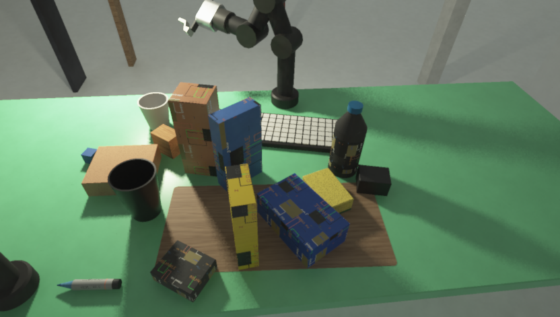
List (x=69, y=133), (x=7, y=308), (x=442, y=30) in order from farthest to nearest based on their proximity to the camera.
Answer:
(x=442, y=30) → (x=69, y=133) → (x=7, y=308)

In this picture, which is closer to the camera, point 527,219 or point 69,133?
point 527,219

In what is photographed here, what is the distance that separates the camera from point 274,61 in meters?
2.711

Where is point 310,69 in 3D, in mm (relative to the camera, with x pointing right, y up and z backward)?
(238, 704, -2628)

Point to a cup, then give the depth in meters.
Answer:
[140,197], 0.605 meters

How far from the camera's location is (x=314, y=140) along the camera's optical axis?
2.734ft

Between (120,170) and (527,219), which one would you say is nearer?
(120,170)

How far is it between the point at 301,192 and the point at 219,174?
18.4 centimetres

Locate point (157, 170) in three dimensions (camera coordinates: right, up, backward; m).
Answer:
(-0.282, -0.027, -0.763)

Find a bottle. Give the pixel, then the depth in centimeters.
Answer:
(348, 141), 69.0 centimeters

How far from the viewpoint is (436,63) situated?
2299 millimetres

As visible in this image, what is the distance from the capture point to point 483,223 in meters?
0.681

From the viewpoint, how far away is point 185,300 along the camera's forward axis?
55.2 centimetres

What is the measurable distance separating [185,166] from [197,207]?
0.353 ft

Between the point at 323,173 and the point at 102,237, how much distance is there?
0.460m

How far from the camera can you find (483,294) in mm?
1324

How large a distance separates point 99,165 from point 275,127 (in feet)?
1.377

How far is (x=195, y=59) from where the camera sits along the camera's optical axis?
8.897ft

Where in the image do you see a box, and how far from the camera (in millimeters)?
(373, 180), 705 millimeters

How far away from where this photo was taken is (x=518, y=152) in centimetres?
84.6
